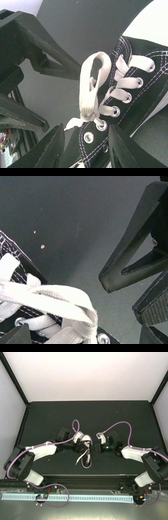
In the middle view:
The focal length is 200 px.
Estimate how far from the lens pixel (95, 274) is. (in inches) ~8.8 in
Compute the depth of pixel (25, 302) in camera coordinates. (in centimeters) ~10.0 cm
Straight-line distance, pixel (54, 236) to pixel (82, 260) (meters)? ~0.040 m
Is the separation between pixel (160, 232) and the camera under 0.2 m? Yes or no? Yes
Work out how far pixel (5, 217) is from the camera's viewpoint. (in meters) ~0.194 m
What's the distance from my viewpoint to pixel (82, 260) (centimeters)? ~22.2 cm
